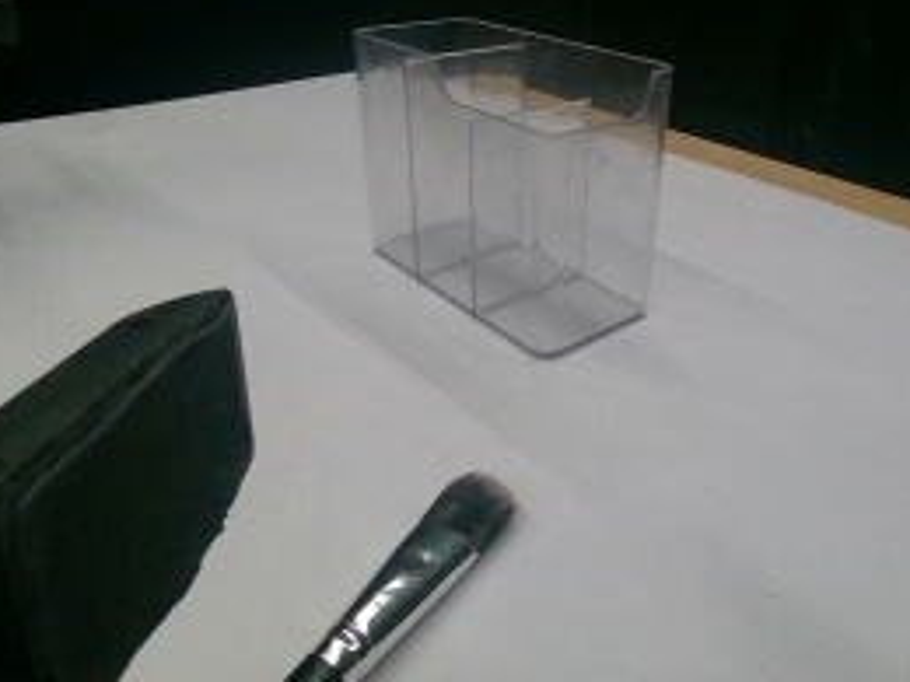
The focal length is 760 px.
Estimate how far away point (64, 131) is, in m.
0.51
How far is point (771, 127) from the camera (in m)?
1.73
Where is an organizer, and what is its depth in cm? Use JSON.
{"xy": [540, 243], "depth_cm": 26.3}
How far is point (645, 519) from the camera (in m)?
0.22
